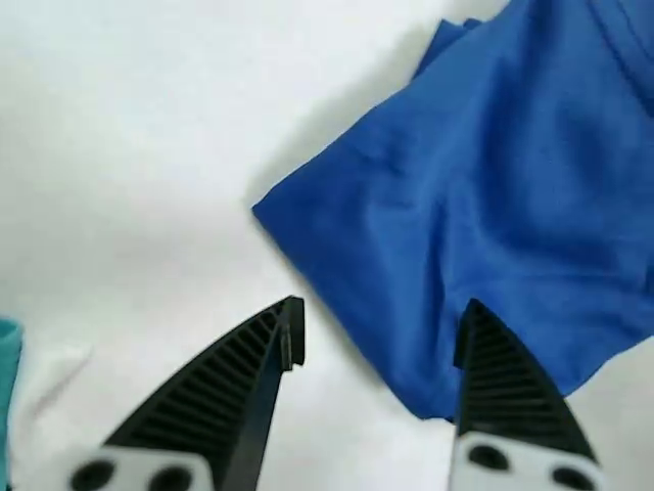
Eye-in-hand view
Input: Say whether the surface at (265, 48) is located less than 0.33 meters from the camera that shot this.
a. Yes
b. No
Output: a
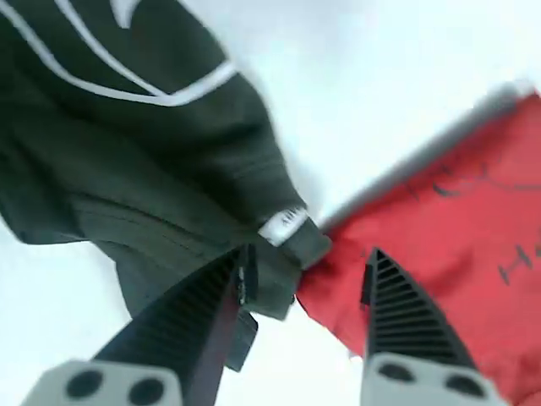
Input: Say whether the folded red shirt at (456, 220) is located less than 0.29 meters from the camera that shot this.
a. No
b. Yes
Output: b
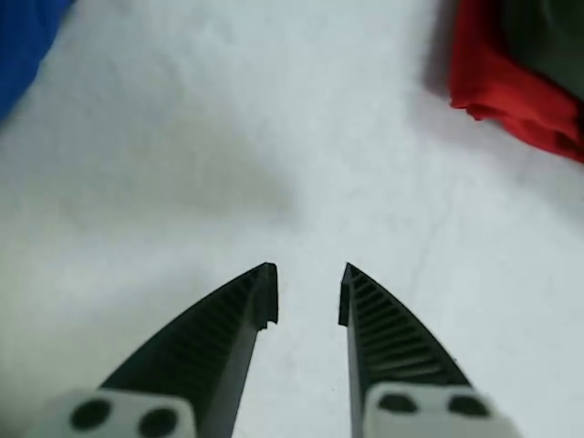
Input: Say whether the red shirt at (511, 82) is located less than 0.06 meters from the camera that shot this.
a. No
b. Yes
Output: a
